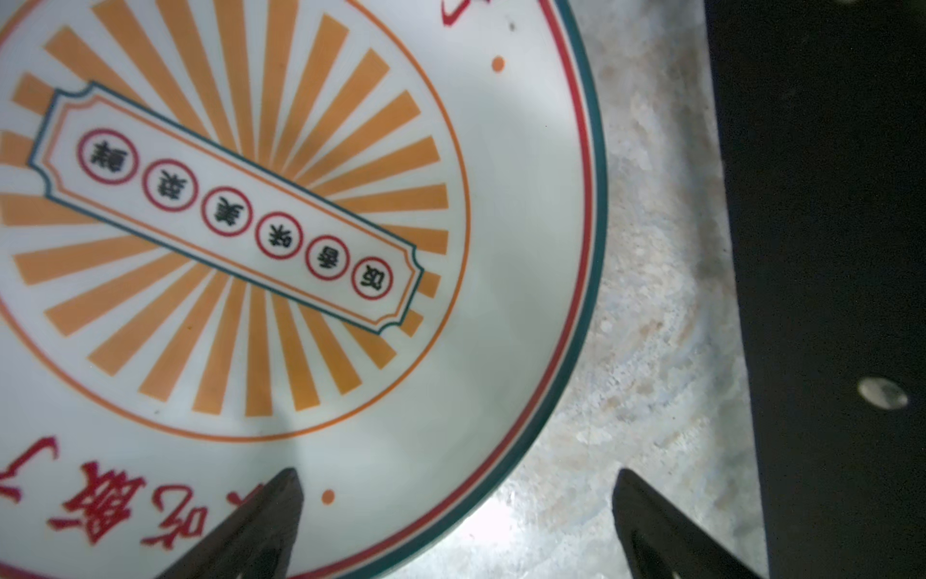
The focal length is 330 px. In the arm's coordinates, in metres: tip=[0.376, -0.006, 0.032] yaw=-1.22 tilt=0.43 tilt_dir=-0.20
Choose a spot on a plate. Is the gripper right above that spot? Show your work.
Plate: pixel (304, 199)
Where the gripper would land: (454, 485)
Error right in the picture ≈ -0.040 m
Error up in the picture ≈ 0.076 m
Picture right, in the arm's axes = (cos(yaw), sin(yaw)) = (cos(-1.22), sin(-1.22)) = (0.344, -0.939)
Picture up, in the arm's axes = (-sin(yaw), cos(yaw)) = (0.939, 0.344)
Move = error right × picture right + error up × picture up = -0.040 × (0.344, -0.939) + 0.076 × (0.939, 0.344) = (0.058, 0.064) m
Goal = tip + move = (0.376, -0.006) + (0.058, 0.064) = (0.434, 0.058) m
Distance to move = √(0.058² + 0.064²) = 0.086 m
Lined up (within 0.02 m)? 0.086 ≥ 0.02, so no
